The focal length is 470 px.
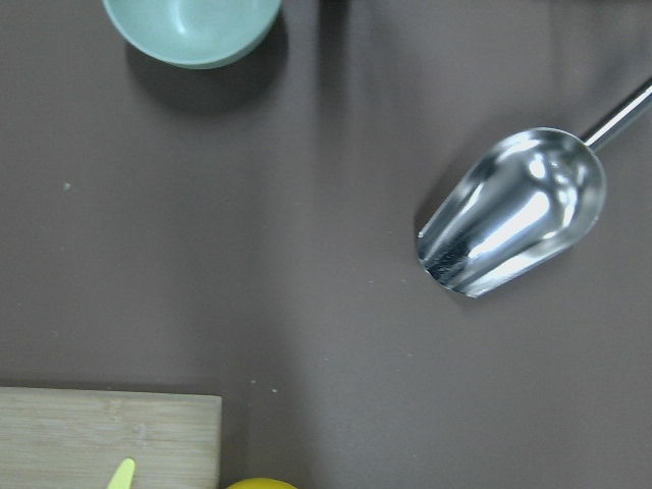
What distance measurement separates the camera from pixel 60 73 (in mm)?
395

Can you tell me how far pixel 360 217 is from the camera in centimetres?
39.6

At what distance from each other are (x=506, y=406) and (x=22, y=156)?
461mm

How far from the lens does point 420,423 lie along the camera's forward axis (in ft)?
1.311

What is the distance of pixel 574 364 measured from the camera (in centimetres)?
39.8

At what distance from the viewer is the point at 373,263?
1.302 ft

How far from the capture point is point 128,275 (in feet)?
1.307

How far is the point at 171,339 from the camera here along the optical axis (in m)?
0.399

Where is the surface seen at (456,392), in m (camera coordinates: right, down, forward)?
(0.110, 0.127, 0.399)

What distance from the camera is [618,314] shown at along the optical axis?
397 millimetres

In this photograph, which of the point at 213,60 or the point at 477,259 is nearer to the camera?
the point at 213,60

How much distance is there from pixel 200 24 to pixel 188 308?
0.235 meters

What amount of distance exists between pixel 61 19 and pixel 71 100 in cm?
6.8

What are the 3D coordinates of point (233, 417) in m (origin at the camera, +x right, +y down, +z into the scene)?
(-0.079, 0.148, 0.400)

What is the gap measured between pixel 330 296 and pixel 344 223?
2.48 inches

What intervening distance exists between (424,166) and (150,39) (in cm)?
23.9

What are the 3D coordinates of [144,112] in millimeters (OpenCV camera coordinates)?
(-154, -110, 395)

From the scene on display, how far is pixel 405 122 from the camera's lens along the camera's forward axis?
1.293ft

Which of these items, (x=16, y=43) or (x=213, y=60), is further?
(x=16, y=43)

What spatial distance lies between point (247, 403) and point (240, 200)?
0.173 m

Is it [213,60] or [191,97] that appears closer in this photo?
[213,60]
